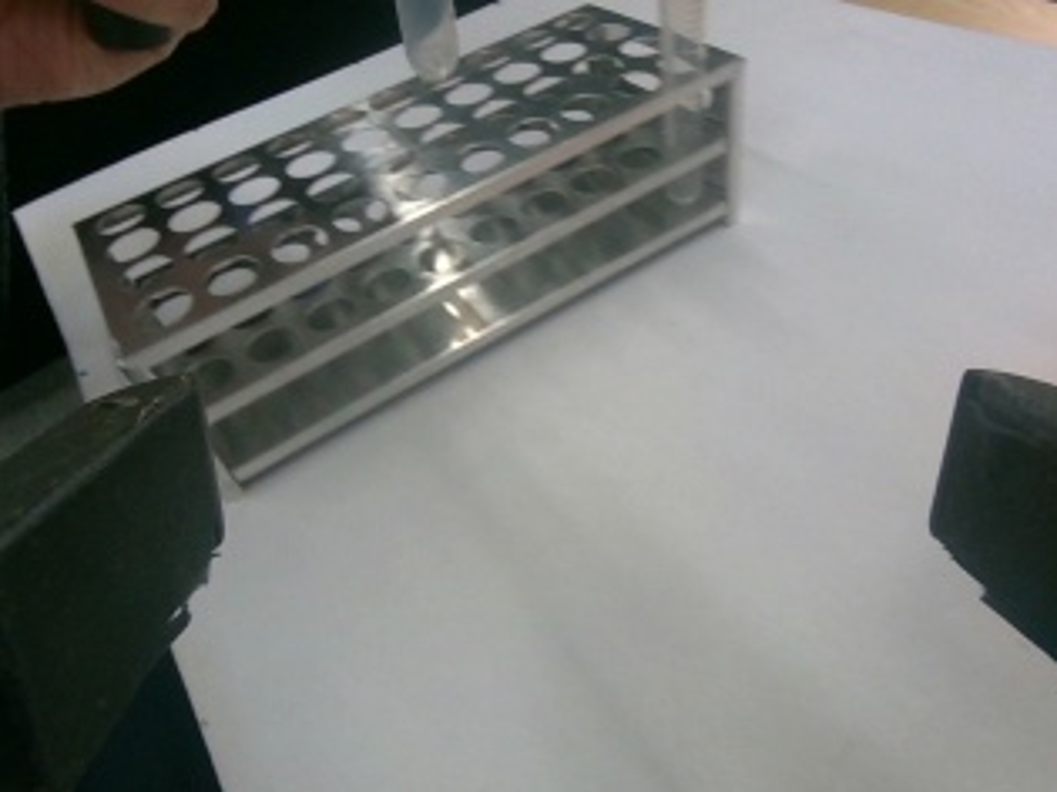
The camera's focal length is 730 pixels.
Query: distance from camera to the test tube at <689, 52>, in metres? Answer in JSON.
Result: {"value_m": 0.274}
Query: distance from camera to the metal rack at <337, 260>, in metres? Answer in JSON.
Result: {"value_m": 0.234}
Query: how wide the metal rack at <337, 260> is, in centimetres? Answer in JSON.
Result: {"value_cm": 11.4}
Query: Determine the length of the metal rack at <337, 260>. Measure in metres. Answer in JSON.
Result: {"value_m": 0.241}
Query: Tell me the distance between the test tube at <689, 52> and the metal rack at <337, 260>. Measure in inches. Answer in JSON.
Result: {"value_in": 6.1}
